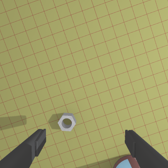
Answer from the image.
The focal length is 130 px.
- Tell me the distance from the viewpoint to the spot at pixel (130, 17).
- Approximately 20.5 centimeters
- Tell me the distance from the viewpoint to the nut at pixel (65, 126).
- Approximately 21.8 centimeters
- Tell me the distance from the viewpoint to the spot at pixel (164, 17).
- Approximately 20.4 centimeters
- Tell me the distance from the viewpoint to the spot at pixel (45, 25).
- Approximately 20.9 centimeters
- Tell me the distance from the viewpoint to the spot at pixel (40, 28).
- Approximately 20.9 centimeters
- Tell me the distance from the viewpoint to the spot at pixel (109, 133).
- Approximately 22.5 centimeters
